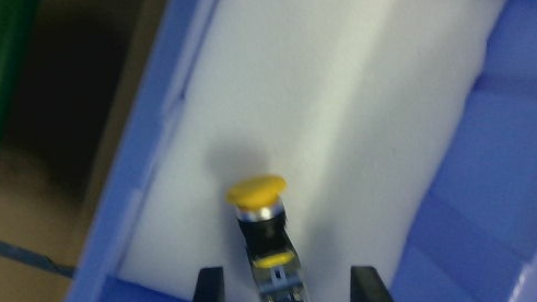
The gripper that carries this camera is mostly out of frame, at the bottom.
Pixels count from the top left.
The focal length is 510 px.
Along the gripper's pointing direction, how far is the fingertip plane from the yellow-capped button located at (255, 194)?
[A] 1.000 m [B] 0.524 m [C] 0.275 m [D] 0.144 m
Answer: [D] 0.144 m
